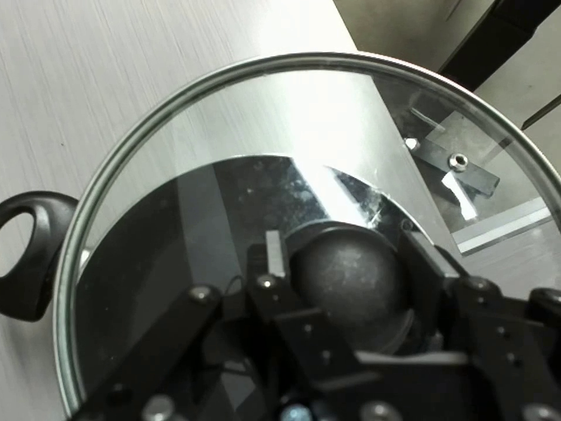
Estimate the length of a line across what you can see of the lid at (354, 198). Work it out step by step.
Actual span ≈ 24.4 cm
Edge pixels: (62, 254), (547, 162)
Apparent span = √((547 − 62)² + (254 − 162)²) = 494 px
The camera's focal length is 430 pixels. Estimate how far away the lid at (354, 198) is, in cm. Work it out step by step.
Depth = focal length × actual span / apparent span = 430 × 24.4 / 494 = 21.2 cm
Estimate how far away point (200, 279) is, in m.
0.21
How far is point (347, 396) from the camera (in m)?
0.08
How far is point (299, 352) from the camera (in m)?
0.09
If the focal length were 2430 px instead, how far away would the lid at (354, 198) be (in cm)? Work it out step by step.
Depth = focal length × actual span / apparent span = 2430 × 24.4 / 494 = 120.0 cm
